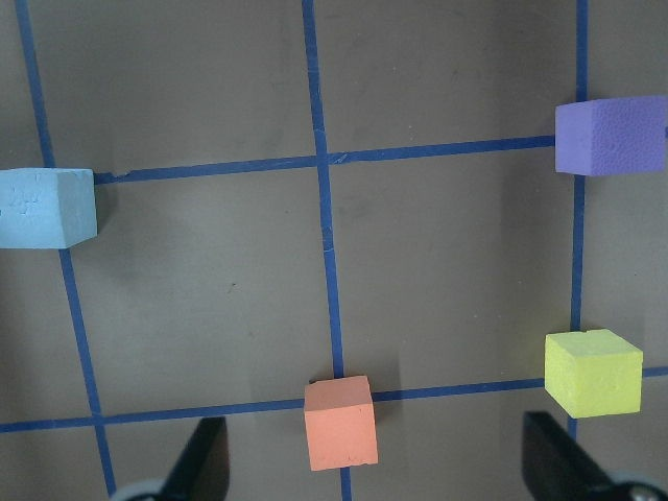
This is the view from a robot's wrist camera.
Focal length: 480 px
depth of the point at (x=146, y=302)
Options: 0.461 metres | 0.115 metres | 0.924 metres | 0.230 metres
0.461 metres
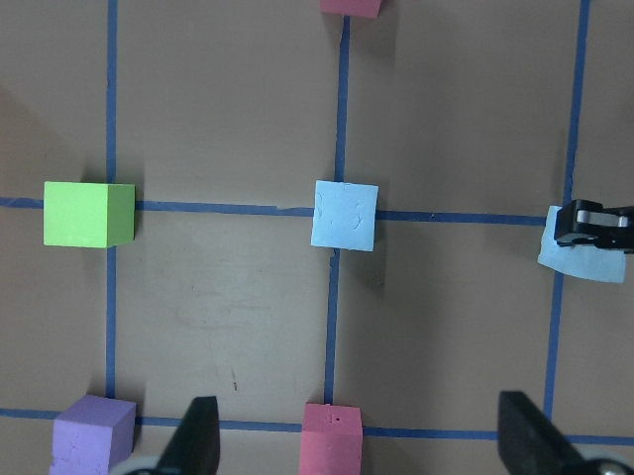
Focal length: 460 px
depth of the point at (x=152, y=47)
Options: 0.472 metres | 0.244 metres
0.472 metres
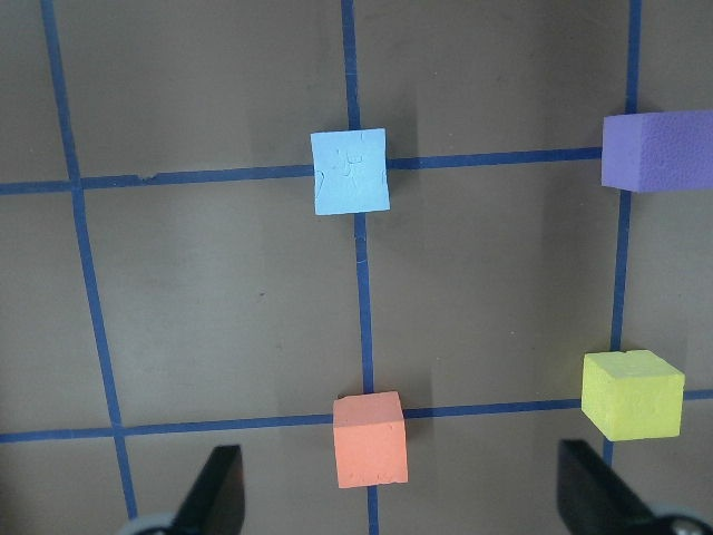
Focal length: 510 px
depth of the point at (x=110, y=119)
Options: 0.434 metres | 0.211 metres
0.434 metres
